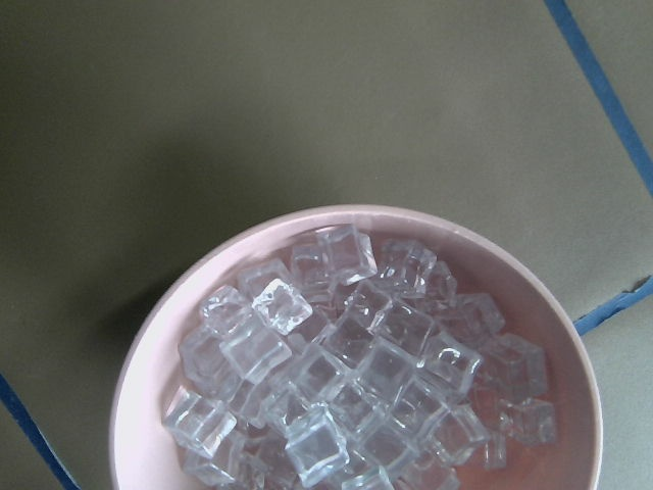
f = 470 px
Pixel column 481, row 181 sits 279 mm from the camera.
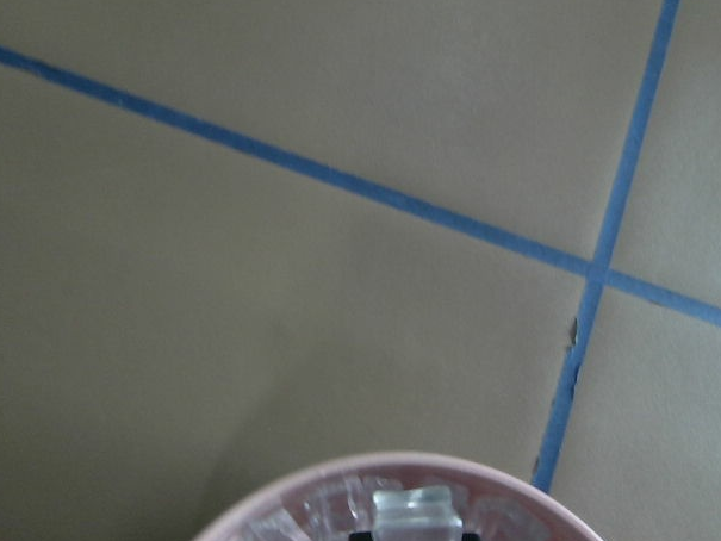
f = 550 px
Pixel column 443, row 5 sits 339 mm from the camera.
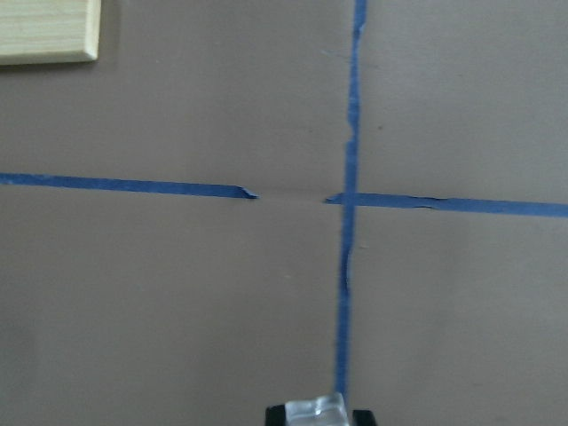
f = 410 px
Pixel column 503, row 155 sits 309 mm from the camera.
